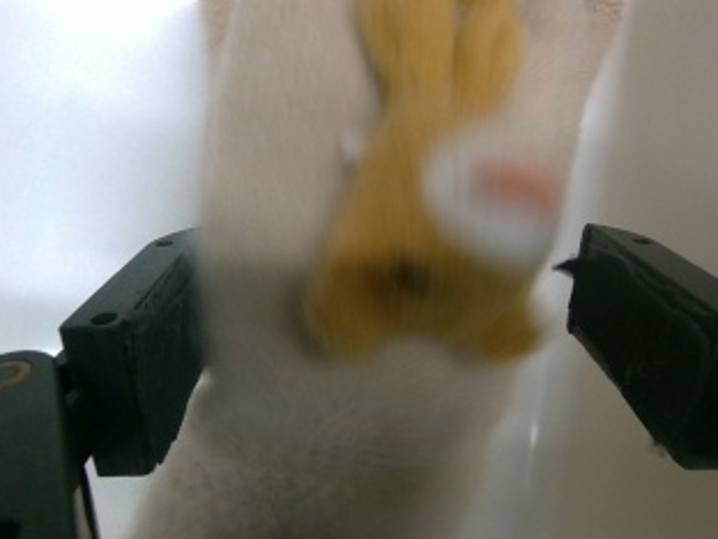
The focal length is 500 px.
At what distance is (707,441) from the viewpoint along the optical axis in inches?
2.85

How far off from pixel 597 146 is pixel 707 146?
38 mm

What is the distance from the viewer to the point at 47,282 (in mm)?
125

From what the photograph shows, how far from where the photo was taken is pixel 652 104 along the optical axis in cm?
14.7

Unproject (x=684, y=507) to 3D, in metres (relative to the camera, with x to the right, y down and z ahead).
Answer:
(0.109, 0.080, 0.165)

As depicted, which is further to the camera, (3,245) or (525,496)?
(525,496)

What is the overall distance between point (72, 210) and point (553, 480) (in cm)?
15.8

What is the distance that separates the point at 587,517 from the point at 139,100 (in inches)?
7.09

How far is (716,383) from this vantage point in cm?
6.8

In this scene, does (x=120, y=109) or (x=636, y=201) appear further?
(x=636, y=201)

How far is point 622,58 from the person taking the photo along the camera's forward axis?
14.3cm

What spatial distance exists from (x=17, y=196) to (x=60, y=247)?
0.051 ft

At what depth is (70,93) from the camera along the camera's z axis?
0.397 feet

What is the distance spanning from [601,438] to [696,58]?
12.0 cm

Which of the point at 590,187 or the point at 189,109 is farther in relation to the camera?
the point at 590,187

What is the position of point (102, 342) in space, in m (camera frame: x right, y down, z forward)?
(-0.034, 0.010, 0.066)

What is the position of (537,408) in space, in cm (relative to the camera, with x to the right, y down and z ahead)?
(5.4, 4.3, 15.2)

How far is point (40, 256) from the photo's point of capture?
124 millimetres

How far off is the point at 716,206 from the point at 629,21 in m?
0.06

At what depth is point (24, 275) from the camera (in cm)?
12.4

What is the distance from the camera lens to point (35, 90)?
120 millimetres
